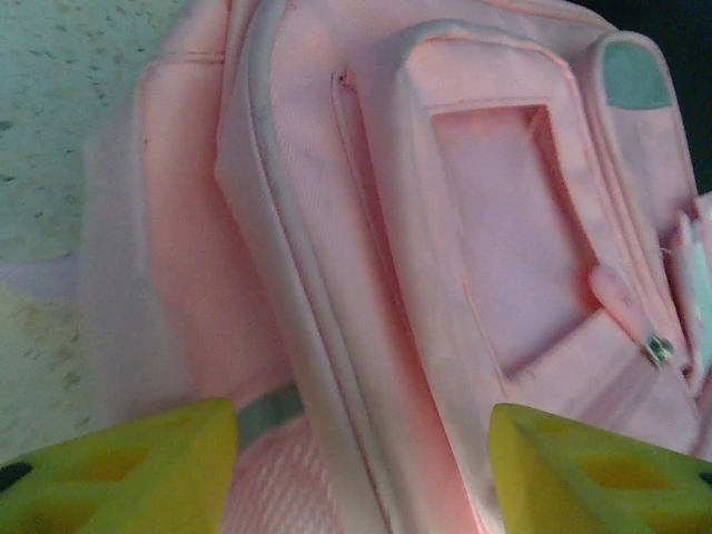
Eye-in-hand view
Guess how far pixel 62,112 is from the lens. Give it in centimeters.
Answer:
14.3
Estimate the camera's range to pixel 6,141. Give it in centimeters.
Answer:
13.3
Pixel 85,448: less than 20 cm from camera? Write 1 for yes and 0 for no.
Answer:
1
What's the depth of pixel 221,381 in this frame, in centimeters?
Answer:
9.7
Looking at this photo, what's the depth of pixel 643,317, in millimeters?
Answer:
164
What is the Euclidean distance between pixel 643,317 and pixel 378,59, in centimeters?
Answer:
13.8
